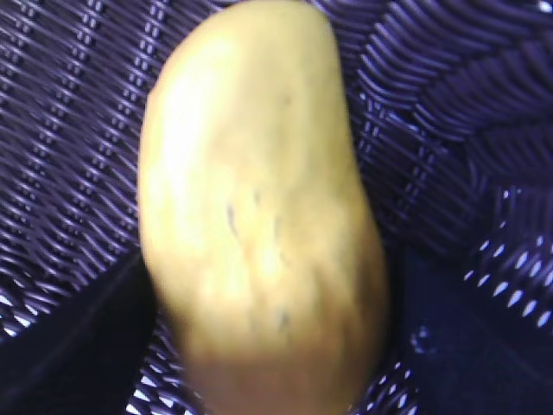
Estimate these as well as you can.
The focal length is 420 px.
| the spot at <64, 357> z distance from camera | 7 cm |
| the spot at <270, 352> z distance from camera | 9 cm |
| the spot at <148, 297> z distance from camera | 11 cm |
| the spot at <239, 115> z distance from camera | 9 cm |
